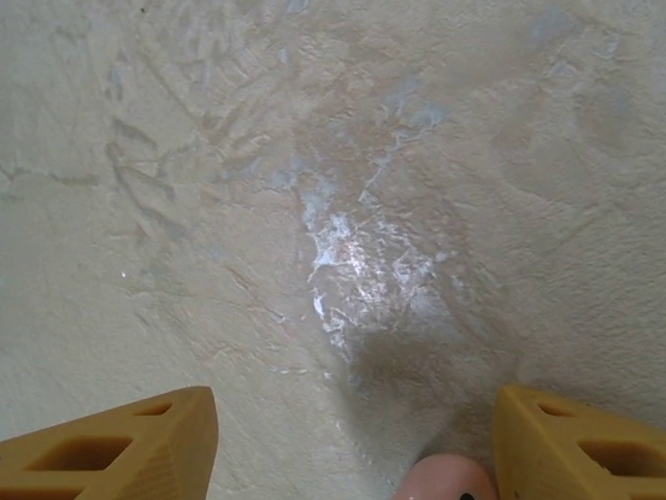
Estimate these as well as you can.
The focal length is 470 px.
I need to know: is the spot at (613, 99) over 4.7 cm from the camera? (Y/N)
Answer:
Y.
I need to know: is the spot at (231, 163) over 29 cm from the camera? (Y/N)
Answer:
N.
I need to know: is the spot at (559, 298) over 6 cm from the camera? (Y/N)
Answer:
Y.
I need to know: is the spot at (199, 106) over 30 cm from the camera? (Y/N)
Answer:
N.
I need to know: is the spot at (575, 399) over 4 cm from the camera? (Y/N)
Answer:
Y.
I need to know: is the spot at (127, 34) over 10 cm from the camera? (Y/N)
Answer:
Y.
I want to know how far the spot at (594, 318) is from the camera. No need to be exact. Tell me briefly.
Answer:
8 cm from the camera.
